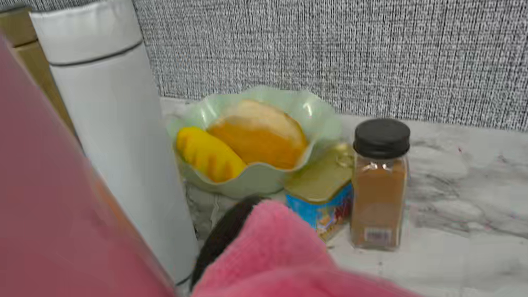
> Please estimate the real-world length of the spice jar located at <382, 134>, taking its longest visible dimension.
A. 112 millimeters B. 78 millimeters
A. 112 millimeters
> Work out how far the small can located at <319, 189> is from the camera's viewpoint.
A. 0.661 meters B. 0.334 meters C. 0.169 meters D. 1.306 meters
B. 0.334 meters
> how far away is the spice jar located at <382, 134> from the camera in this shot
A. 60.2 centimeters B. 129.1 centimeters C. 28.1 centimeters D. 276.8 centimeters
C. 28.1 centimeters
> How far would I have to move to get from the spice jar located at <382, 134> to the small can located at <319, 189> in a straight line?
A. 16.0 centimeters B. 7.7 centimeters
B. 7.7 centimeters
